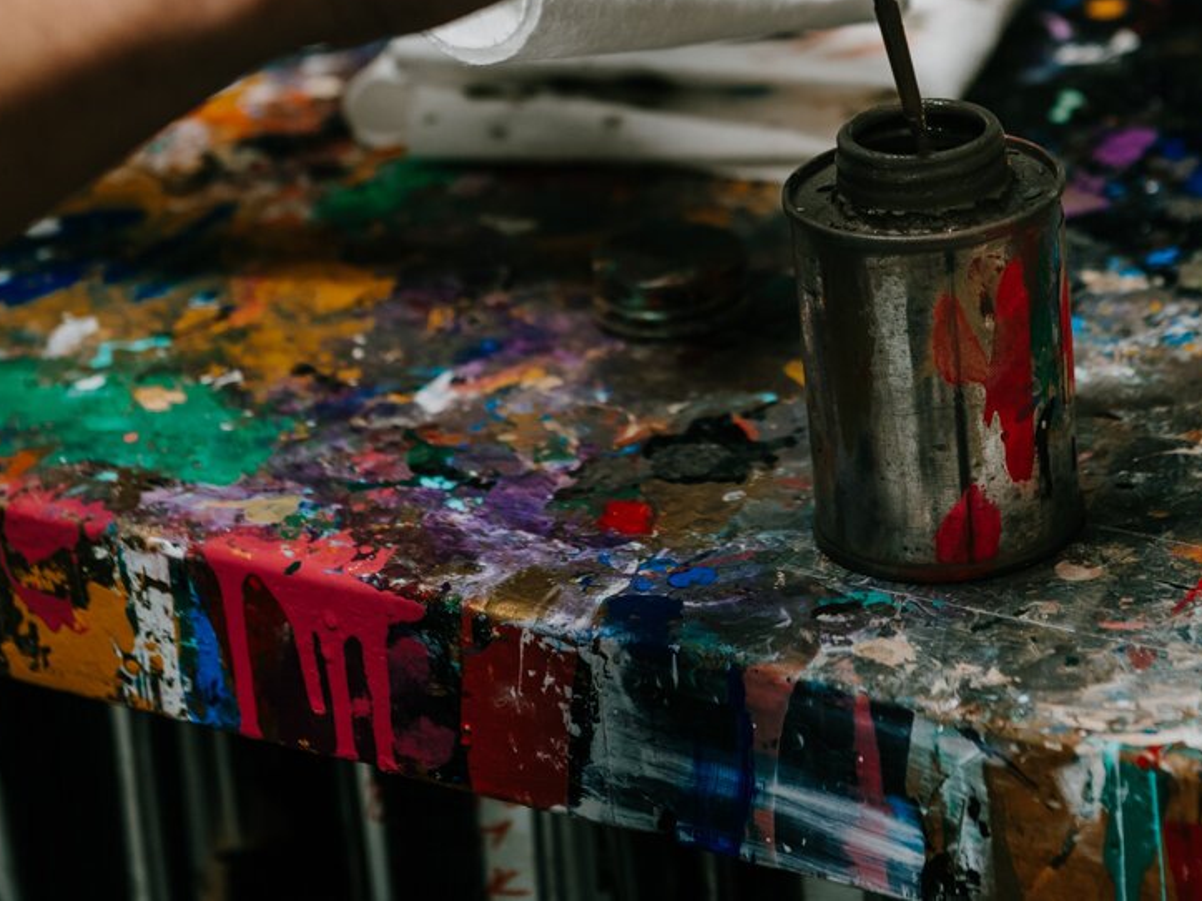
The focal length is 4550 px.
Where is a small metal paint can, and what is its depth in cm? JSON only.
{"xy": [933, 346], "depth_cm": 88.3}
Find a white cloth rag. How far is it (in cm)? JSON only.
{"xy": [724, 30], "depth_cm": 106.5}
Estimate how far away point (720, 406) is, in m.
0.978
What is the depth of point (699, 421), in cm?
97.2
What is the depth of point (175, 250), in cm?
107.7
